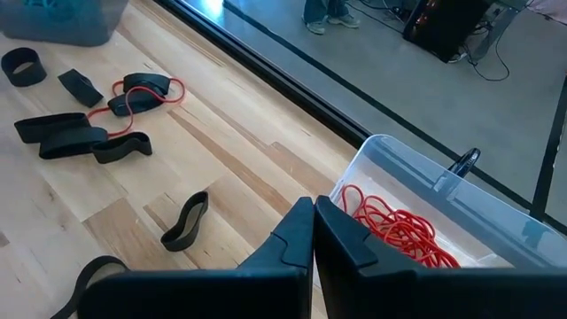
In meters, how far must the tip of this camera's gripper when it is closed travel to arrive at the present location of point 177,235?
0.174

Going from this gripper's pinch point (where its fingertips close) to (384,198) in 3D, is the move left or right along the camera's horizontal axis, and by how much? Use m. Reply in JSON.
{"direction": "right", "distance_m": 0.098}

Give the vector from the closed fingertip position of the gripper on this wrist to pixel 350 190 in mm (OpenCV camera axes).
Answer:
(58, 17, 213)

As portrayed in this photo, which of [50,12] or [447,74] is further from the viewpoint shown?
[447,74]

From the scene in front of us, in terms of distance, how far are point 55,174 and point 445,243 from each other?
39.8cm

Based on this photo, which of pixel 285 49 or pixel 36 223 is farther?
pixel 285 49

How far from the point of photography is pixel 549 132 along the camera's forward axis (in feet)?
6.800

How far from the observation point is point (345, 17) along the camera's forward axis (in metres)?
2.504

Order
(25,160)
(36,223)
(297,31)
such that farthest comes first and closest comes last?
(297,31), (25,160), (36,223)

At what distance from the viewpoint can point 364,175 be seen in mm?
343

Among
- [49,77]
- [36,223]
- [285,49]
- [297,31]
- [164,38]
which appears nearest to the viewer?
[36,223]

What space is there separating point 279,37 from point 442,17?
1.340 meters

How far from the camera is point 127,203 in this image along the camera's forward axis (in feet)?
0.869

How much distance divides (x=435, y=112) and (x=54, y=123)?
2.080m

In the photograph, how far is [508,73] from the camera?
2.493m

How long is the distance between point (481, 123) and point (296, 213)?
2318 mm

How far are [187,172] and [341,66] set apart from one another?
76.41 inches

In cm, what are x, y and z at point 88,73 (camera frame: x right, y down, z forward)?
(-24.9, -10.7, 35.3)

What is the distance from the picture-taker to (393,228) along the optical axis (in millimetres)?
296

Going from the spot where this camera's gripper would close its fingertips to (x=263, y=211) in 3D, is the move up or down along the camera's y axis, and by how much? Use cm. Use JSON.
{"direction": "down", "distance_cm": 3.3}

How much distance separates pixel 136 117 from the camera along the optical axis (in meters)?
0.327

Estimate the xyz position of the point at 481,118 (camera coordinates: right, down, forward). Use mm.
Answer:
(1354, -290, 2005)

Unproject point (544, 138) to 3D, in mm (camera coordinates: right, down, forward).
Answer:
(1807, -148, 2012)

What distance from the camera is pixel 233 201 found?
0.946ft

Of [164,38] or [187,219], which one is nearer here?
[187,219]

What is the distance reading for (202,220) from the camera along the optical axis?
0.888 feet

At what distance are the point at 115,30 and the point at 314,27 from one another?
2120 mm
